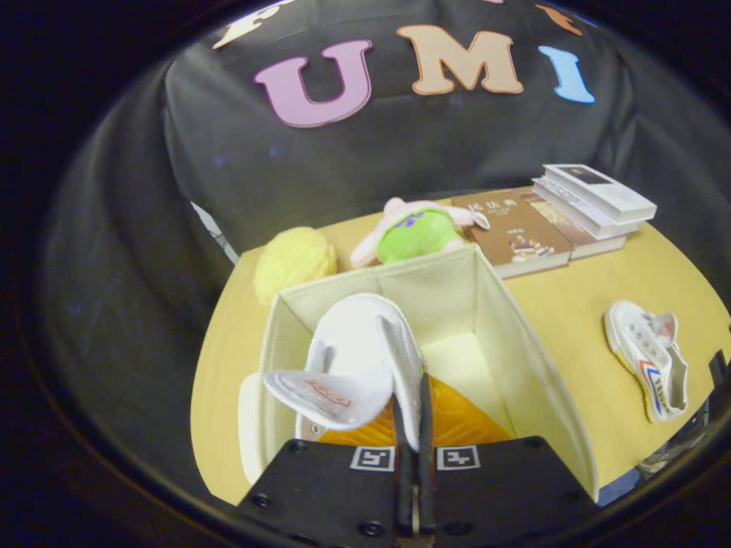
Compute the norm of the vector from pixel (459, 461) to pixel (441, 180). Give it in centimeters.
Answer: 72.7 centimeters
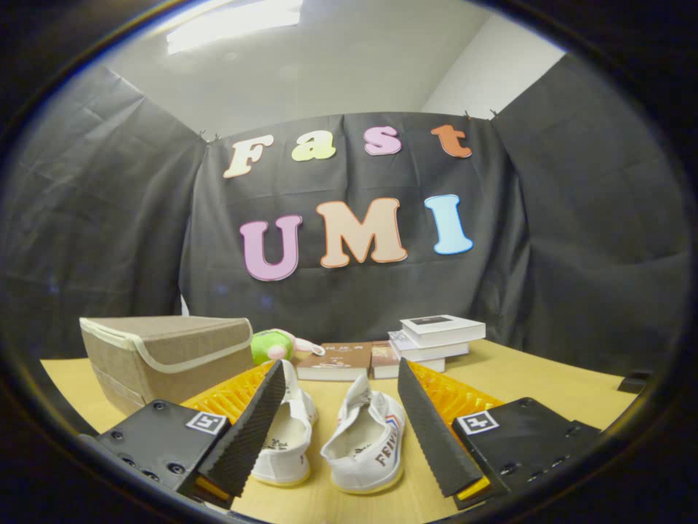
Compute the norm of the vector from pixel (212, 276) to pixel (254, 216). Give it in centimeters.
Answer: 36.8 centimeters
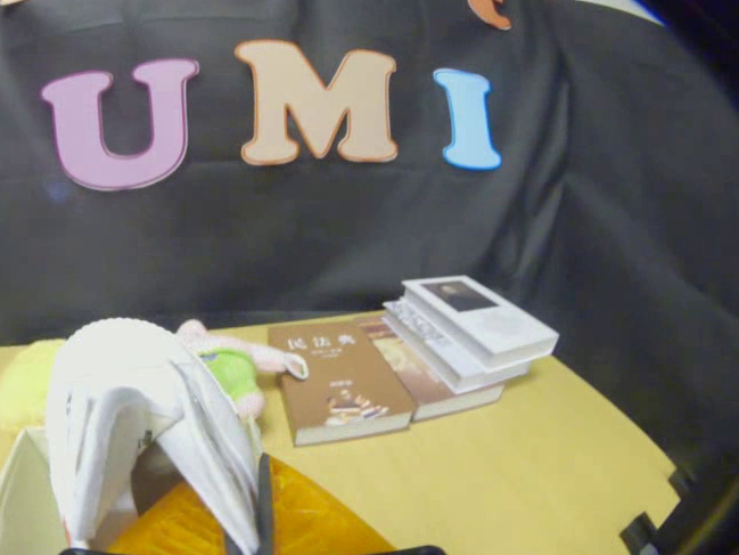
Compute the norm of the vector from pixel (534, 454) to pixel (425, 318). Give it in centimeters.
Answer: 32.8 centimeters
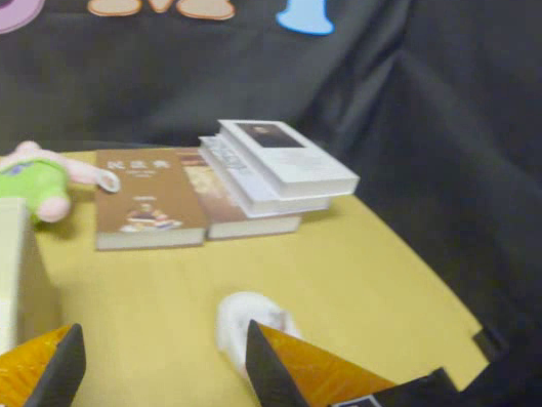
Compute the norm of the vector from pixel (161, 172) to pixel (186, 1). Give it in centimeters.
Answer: 45.3 centimeters
